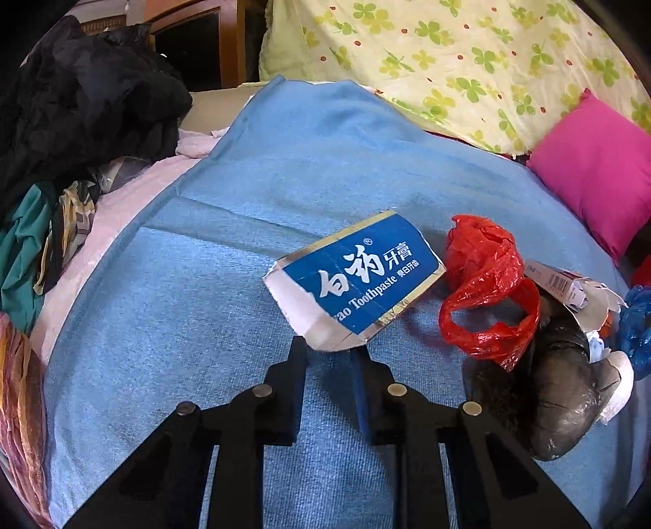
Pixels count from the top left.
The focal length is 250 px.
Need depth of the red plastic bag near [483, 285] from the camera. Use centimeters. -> It's roughly 11.3 cm from the lens.
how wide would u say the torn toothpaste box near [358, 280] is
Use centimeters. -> 5.1 cm
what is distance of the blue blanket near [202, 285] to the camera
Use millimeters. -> I'd say 156 mm.
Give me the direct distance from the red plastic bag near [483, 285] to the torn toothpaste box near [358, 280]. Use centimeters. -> Approximately 6.9 cm.
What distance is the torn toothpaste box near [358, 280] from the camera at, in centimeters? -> Approximately 11.1 cm.
